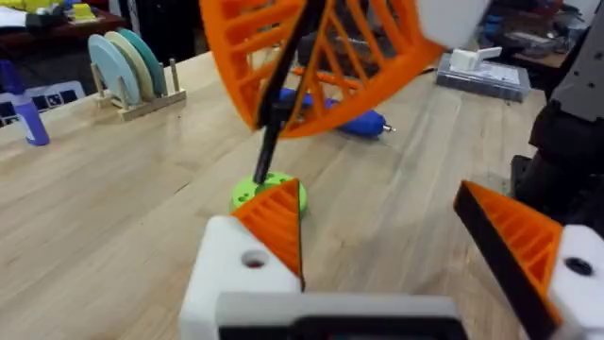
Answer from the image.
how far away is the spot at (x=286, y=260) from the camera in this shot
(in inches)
5.5 in
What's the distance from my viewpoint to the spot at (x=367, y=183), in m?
0.473 m
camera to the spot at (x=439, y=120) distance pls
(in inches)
25.5 in
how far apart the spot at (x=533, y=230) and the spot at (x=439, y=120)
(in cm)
52.5 cm
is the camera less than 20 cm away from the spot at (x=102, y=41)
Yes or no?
no
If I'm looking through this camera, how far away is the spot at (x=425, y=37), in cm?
9.2 cm
